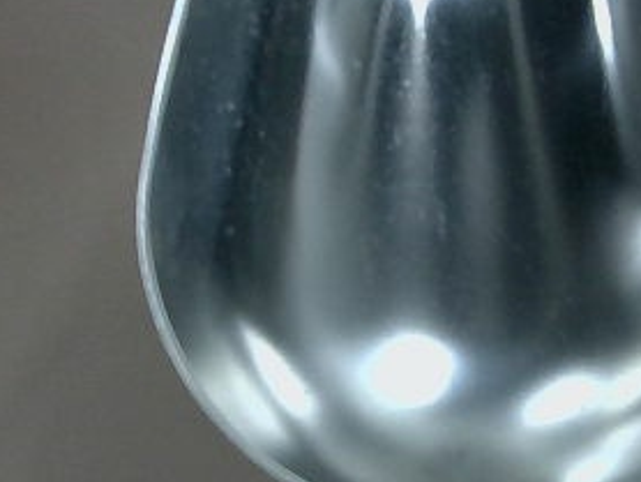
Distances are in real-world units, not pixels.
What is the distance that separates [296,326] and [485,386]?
32 mm

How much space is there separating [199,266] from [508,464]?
0.06m

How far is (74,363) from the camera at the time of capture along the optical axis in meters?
0.32

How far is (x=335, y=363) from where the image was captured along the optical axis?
0.17 metres

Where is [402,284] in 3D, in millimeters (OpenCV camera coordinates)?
(13, 7, 173)

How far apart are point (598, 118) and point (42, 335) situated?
0.637ft

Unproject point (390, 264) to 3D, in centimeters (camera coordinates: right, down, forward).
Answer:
(1.2, 0.4, 17.4)

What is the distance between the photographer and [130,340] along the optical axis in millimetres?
314

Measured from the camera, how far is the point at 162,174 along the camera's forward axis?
0.574 feet

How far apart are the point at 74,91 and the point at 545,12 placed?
182 millimetres

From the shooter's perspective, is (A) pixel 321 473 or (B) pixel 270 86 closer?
(A) pixel 321 473

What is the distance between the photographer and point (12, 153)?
1.081ft

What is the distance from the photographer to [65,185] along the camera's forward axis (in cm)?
32.5

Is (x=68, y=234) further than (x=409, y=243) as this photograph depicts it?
Yes

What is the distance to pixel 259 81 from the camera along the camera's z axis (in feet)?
0.60

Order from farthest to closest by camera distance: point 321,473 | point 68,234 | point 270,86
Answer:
point 68,234
point 270,86
point 321,473

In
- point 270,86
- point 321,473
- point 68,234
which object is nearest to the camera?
point 321,473

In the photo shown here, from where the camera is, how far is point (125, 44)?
0.33m

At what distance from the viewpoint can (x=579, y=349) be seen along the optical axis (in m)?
0.17

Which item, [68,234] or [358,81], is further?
[68,234]

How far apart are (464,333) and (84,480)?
175 mm

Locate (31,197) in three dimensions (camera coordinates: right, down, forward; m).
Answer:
(-0.086, -0.013, 0.326)
